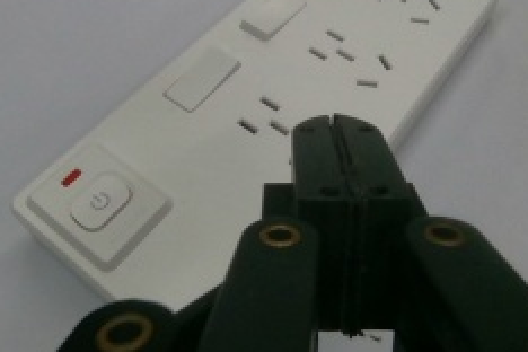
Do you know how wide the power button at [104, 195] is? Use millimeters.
18
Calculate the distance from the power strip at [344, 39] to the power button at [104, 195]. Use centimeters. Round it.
11
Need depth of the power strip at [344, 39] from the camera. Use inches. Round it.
8
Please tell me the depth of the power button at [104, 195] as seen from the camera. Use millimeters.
154
